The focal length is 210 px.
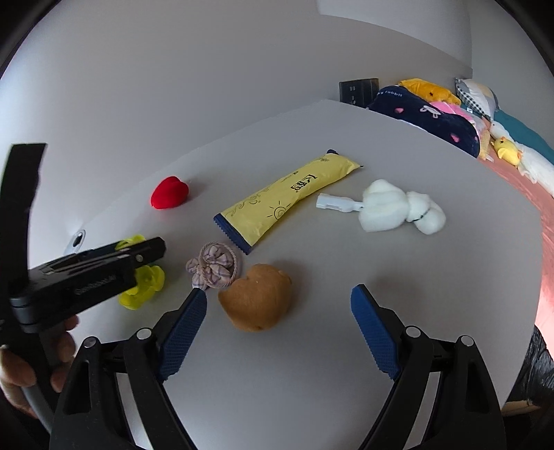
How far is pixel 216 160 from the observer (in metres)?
0.279

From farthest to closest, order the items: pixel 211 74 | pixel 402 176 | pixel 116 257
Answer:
1. pixel 211 74
2. pixel 402 176
3. pixel 116 257

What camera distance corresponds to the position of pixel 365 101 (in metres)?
0.458

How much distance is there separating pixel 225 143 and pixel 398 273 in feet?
0.985

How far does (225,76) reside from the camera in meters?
0.269

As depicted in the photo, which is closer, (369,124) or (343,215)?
(343,215)

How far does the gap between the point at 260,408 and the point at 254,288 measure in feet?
0.244

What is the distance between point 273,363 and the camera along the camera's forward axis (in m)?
0.109

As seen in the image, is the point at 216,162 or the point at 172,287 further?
the point at 216,162

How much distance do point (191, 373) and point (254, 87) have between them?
406 millimetres

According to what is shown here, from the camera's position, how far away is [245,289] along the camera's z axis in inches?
4.60

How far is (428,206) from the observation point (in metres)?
0.138

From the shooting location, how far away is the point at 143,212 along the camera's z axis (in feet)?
0.757

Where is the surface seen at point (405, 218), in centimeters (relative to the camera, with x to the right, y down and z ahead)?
(10.0, -1.2, 14.6)

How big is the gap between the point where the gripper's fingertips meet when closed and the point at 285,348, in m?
0.036

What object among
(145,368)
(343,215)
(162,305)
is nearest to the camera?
(145,368)

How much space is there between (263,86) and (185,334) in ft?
1.289

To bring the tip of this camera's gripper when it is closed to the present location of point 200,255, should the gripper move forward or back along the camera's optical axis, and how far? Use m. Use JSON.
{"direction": "forward", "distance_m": 0.022}

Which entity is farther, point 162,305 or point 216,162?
point 216,162

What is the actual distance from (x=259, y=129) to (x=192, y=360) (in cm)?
33.8

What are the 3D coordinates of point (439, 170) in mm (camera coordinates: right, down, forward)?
(197, -77, 196)

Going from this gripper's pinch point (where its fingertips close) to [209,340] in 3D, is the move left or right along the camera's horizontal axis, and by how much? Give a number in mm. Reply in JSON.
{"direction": "left", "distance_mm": 47}

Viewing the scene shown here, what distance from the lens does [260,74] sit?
0.978 ft

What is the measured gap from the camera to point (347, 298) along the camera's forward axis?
0.129 meters

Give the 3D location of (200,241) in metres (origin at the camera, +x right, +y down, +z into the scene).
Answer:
(-0.069, 0.007, 0.182)

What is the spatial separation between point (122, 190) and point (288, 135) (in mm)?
283

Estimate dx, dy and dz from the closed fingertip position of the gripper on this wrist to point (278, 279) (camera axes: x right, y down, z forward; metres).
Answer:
(-0.001, -0.010, -0.006)
